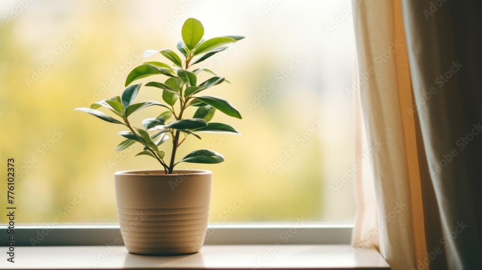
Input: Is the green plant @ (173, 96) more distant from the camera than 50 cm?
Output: yes
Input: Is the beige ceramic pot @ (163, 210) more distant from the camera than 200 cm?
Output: no
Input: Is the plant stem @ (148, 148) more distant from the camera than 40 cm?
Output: yes
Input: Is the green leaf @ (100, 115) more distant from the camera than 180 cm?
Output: no
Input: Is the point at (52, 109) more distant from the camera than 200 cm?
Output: no
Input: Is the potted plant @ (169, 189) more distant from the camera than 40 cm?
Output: yes
